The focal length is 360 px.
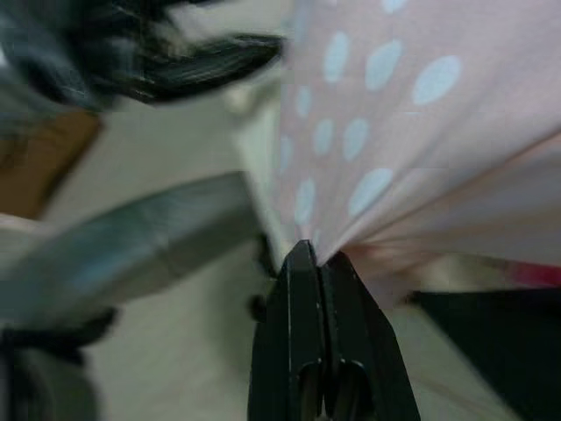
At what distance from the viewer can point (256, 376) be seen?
0.064 meters

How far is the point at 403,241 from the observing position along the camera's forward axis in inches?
3.50

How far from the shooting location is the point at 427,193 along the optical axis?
0.079m

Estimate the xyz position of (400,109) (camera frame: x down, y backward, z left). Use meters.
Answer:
(-0.023, -0.082, -0.028)

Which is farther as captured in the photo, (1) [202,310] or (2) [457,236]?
(1) [202,310]

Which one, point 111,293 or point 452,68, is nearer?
point 452,68

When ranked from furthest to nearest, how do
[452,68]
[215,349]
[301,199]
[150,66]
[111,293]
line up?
[215,349] → [111,293] → [150,66] → [301,199] → [452,68]

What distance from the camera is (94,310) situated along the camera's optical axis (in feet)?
1.102

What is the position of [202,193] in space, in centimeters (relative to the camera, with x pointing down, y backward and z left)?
(-1.4, -37.6, 8.2)

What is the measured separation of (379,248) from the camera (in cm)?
9.2

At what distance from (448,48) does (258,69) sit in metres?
0.106

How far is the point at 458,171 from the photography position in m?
0.076

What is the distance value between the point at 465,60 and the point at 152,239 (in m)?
0.322

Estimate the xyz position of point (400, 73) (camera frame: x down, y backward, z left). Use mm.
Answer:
(-31, -82, -28)

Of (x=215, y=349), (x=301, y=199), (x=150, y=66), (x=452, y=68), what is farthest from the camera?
(x=215, y=349)

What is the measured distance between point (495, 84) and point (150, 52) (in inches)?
5.35

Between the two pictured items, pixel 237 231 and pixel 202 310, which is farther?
pixel 202 310

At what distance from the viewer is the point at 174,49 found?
0.159 metres

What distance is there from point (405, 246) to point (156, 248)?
296mm

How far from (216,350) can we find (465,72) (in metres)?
0.865

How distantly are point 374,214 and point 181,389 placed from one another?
2.992 ft

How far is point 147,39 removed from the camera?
15.4cm

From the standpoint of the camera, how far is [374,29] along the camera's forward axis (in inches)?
3.62
